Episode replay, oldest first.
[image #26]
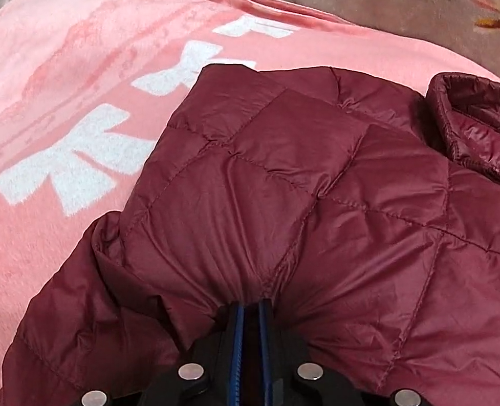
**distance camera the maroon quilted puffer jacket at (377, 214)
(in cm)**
12.9 cm

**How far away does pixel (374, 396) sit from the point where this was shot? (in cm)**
6.5 cm

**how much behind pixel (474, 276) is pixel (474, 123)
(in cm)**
12.6 cm

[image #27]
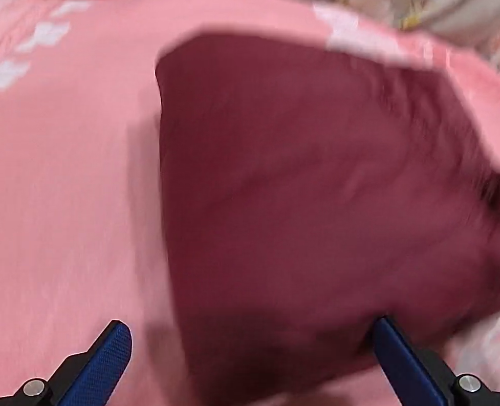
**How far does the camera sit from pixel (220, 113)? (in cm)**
16.7 cm

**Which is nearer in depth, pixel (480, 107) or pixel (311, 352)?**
Pixel (311, 352)

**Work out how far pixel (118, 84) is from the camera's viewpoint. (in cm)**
35.2 cm

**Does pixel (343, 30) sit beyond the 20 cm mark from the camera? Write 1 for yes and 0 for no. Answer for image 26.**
1

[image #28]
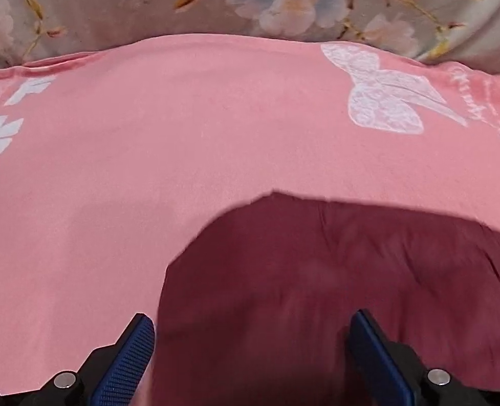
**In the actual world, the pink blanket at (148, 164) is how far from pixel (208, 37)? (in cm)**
32.8 cm

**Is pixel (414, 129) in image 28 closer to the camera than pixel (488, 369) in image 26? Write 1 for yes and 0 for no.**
0

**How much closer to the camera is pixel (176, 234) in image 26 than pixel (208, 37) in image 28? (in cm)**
39.1 cm

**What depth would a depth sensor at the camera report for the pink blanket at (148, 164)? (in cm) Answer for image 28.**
31.3 cm

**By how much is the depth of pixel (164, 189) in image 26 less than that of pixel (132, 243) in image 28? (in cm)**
10.4 cm

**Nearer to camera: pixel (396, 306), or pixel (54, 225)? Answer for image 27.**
Pixel (396, 306)

